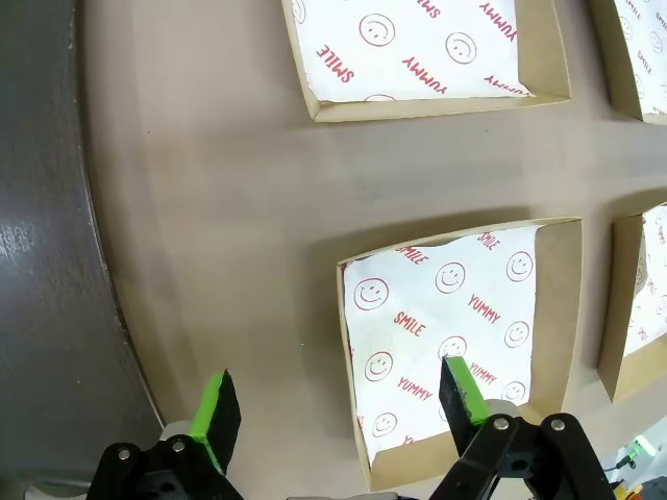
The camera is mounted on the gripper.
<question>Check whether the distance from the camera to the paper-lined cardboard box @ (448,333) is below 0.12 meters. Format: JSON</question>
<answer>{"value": false}</answer>
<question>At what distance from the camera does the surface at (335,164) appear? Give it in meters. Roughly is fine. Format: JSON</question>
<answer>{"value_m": 0.17}</answer>
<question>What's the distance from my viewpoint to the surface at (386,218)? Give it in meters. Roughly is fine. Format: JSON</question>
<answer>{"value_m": 0.18}</answer>
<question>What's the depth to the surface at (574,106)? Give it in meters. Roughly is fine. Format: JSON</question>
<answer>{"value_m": 0.18}</answer>
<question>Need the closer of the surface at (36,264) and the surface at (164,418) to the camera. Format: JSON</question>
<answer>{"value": "surface at (36,264)"}</answer>
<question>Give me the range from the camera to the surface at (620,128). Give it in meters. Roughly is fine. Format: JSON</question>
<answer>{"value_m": 0.19}</answer>
